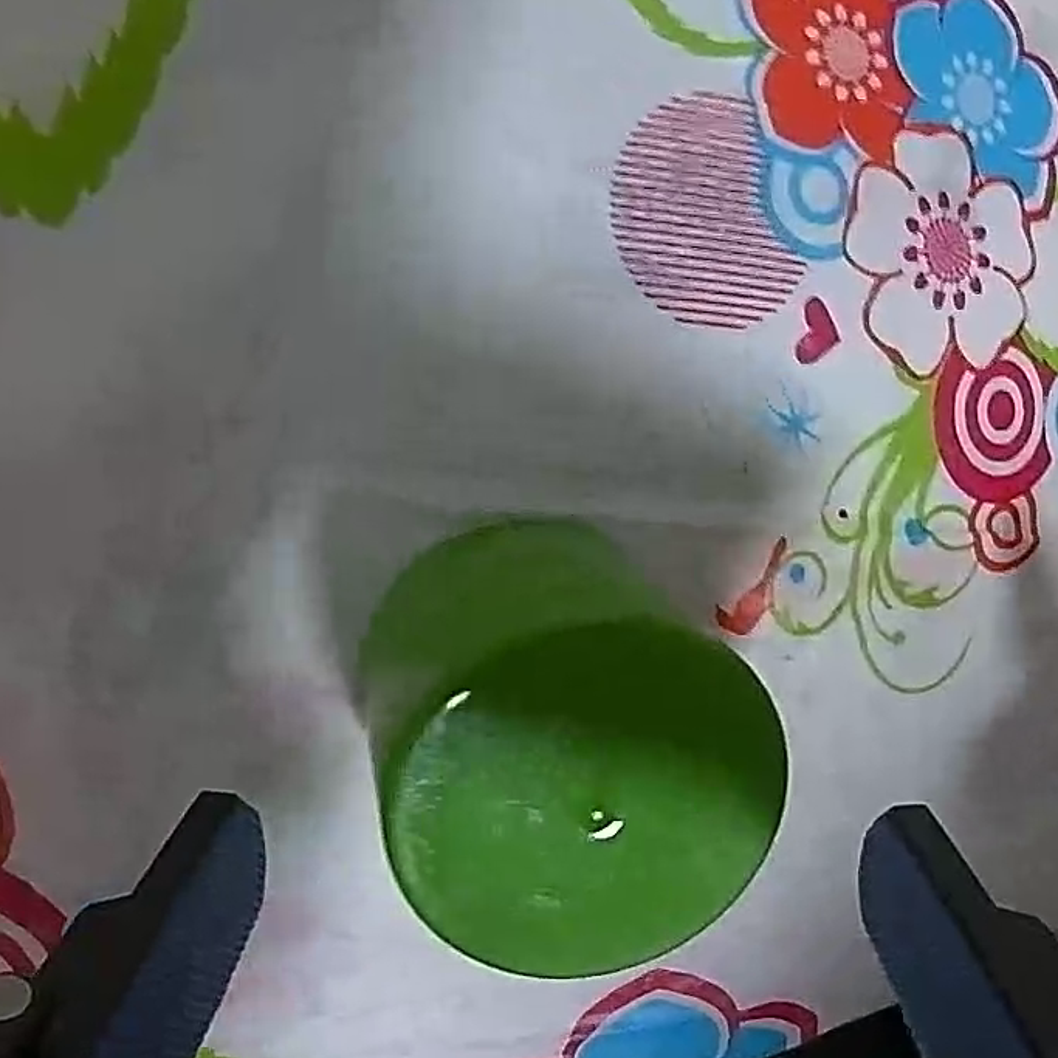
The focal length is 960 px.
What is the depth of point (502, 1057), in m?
0.166
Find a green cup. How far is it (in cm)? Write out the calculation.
Position in the image: (575, 762)
Edge pixels: (412, 905), (677, 618)
Span in the image = √((677 − 412)² + (905 − 618)²) = 391 px
Physical span ≈ 4.5 cm
Depth = focal length × physical span ÷ span in the image = 960 × 4.5 ÷ 391 = 11.0 cm
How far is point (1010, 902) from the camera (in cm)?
18.8
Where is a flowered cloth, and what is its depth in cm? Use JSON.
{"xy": [609, 22], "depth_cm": 13.0}
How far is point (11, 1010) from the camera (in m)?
0.069
